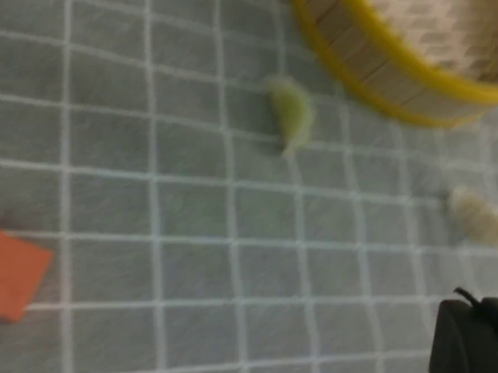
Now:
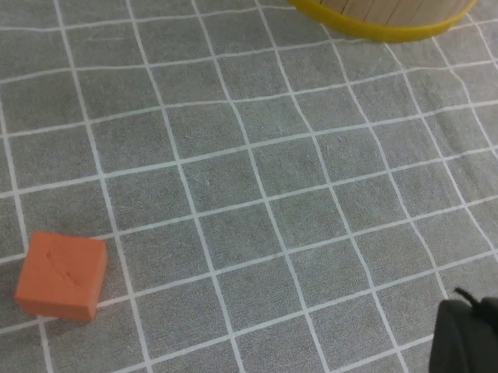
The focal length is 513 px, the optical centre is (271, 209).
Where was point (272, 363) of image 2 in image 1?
out of view
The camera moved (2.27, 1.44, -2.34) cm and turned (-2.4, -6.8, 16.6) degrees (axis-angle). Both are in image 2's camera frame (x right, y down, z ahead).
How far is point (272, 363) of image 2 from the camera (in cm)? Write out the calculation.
Match in image 1: out of view, so can't triangulate
Estimated depth ≈ 29.9 cm
